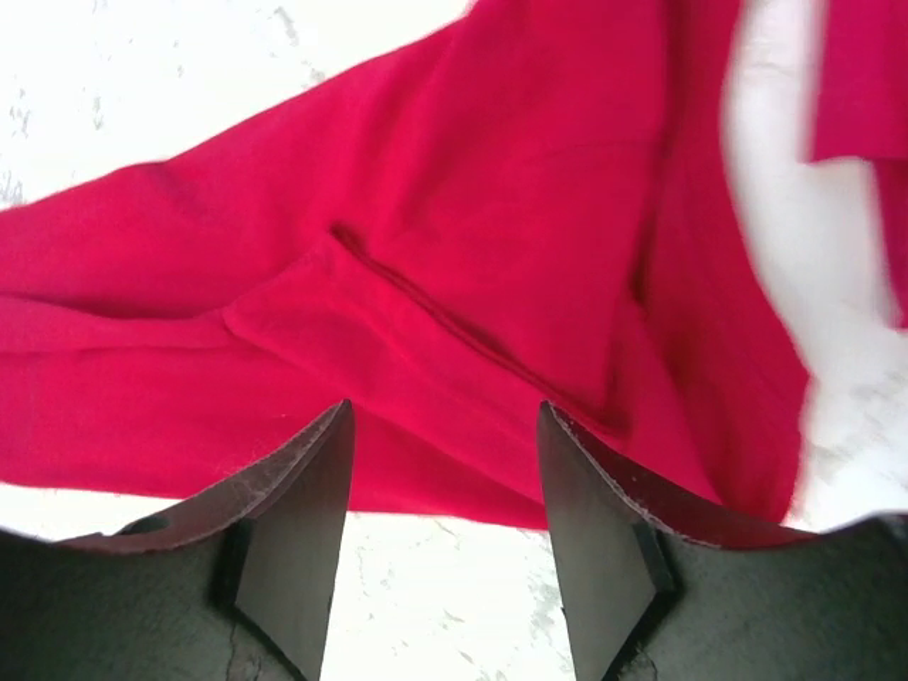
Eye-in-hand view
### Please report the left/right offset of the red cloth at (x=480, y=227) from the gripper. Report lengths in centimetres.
right by 1.4 cm

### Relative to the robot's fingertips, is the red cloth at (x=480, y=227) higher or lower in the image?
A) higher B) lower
A

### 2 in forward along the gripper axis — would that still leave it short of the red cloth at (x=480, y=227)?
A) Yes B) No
A

